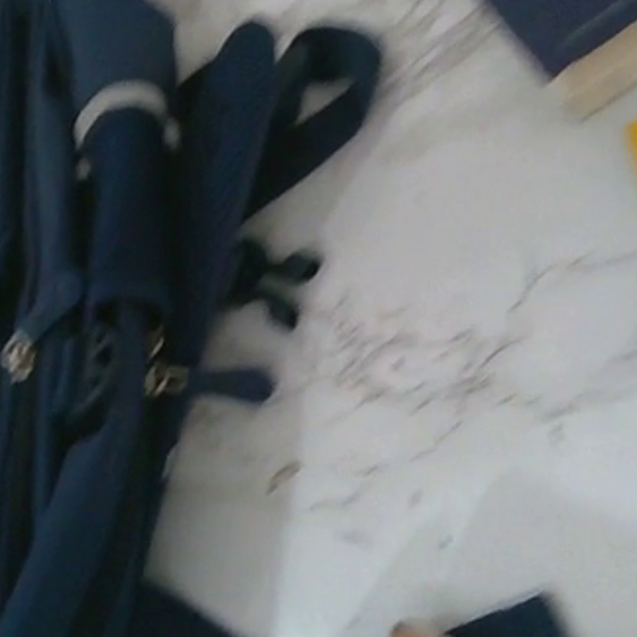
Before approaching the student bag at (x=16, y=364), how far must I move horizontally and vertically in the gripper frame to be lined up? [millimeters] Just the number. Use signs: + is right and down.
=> (-89, 75)
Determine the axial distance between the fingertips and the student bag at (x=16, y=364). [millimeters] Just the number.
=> 154
